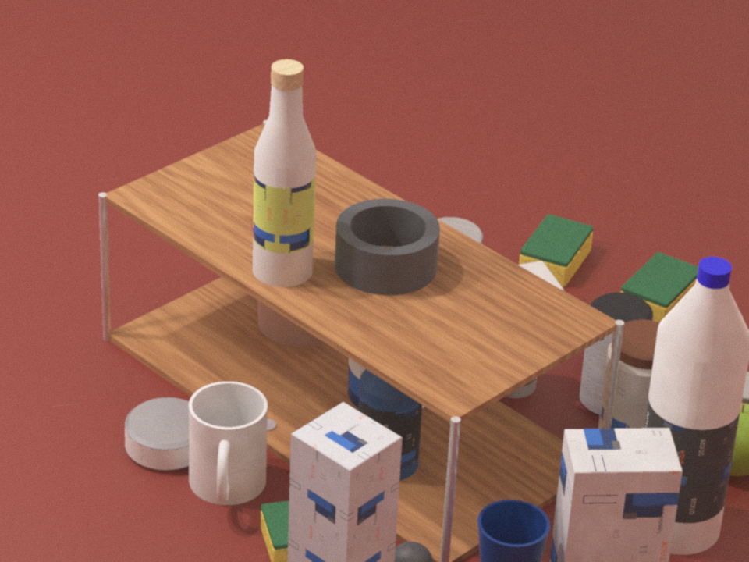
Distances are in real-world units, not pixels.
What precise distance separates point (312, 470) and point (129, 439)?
33.4 cm

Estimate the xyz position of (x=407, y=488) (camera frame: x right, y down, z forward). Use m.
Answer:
(0.033, 0.208, 2.259)

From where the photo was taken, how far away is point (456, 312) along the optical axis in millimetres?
2205

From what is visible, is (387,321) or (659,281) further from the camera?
(659,281)

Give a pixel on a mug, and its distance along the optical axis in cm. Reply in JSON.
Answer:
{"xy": [228, 442], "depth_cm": 218.8}

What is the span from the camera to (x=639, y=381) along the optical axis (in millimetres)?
2252

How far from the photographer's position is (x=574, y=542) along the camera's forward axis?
6.864ft

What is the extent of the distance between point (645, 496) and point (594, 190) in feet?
2.486

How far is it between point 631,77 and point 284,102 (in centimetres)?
97.7

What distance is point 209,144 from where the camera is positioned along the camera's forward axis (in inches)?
110.75

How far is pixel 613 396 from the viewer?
7.381ft

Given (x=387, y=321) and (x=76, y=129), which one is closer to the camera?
(x=387, y=321)

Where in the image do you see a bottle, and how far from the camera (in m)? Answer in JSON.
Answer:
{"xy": [701, 399], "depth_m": 2.097}

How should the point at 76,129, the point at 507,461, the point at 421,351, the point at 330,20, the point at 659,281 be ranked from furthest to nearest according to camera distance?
the point at 330,20, the point at 76,129, the point at 659,281, the point at 507,461, the point at 421,351

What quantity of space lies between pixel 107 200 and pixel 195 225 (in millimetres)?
106

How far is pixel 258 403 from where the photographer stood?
223.9cm

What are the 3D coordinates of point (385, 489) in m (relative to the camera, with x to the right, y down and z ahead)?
(0.010, 0.188, 2.022)

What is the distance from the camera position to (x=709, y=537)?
2.204 metres

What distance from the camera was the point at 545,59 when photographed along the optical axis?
303.3 centimetres
